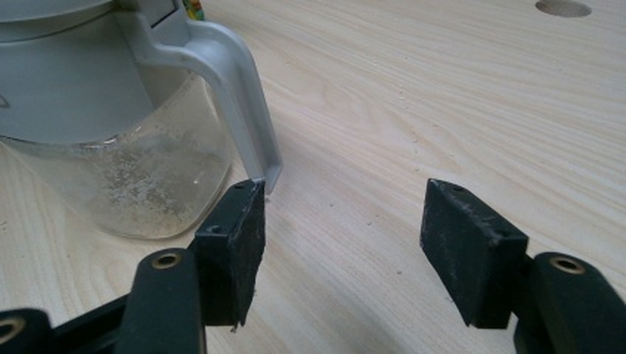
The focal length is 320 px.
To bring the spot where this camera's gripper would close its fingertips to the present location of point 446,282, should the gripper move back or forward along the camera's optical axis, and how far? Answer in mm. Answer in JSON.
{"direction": "back", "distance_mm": 27}

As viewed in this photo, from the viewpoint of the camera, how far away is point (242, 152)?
13.2 cm

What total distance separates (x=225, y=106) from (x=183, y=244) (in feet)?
0.27

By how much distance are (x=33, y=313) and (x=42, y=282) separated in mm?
128

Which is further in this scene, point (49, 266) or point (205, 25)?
point (49, 266)

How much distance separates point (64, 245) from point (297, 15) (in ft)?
0.97

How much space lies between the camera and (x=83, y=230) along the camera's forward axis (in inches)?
6.64

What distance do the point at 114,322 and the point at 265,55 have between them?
264mm

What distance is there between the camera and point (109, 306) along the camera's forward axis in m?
0.06

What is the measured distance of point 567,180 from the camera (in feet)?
0.58

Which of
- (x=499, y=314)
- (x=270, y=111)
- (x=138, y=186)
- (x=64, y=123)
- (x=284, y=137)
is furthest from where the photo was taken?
(x=270, y=111)

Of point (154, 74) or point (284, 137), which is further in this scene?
point (284, 137)

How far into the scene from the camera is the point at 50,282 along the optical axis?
0.492ft

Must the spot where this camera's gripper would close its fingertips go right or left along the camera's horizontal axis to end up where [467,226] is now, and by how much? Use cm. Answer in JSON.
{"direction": "right", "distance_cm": 2.8}

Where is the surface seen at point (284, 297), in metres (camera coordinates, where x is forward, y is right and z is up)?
(0.141, -0.012, -0.053)

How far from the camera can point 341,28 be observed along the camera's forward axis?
31.6 centimetres

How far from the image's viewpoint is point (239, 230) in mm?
72

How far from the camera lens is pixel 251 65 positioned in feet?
0.40

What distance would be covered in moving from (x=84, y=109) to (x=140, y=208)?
56 millimetres

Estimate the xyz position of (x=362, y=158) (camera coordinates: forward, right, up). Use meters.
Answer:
(0.195, 0.030, 0.011)

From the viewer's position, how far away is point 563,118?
0.693 ft

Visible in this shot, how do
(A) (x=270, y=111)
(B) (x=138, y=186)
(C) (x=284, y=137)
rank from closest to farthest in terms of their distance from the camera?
(B) (x=138, y=186) < (C) (x=284, y=137) < (A) (x=270, y=111)

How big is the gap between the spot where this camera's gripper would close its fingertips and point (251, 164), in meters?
0.04

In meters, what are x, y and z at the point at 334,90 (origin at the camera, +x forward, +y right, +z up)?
(0.245, 0.017, 0.066)

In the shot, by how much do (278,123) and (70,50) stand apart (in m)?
0.14

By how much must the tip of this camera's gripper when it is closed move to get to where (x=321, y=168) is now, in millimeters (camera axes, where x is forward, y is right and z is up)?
(79, -4, 11)
